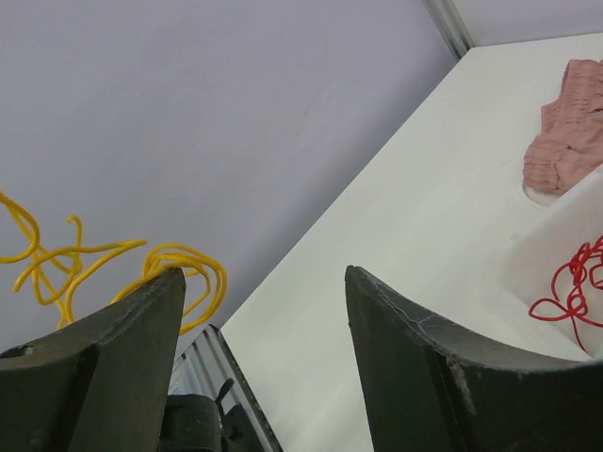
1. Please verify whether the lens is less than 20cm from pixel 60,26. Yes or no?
no
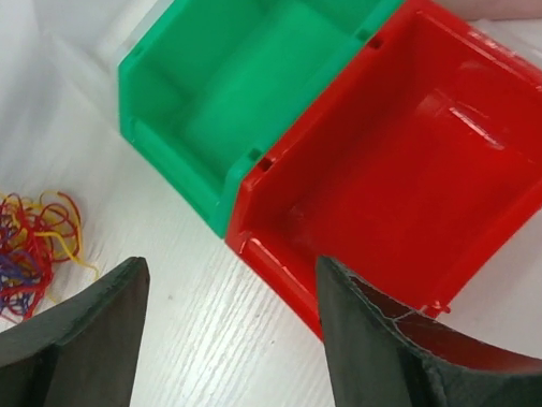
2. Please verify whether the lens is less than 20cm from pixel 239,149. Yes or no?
no
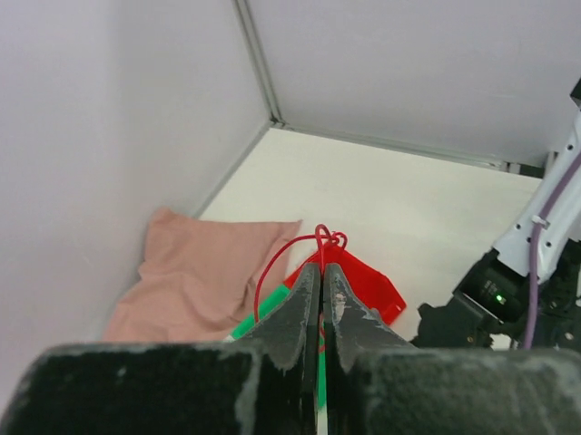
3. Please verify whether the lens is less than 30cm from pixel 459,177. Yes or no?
no
